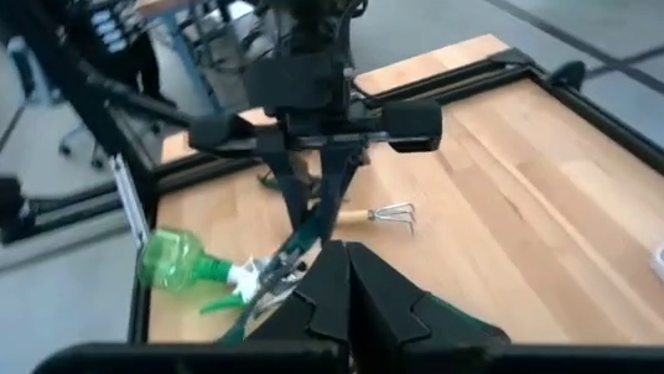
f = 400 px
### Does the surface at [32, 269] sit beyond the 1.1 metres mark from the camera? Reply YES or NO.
YES

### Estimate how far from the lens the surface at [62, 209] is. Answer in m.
0.73

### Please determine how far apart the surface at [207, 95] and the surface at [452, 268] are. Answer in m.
1.72

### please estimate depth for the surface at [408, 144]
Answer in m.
0.31

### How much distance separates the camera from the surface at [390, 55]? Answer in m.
2.67

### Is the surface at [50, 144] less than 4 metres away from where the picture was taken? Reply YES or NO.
YES

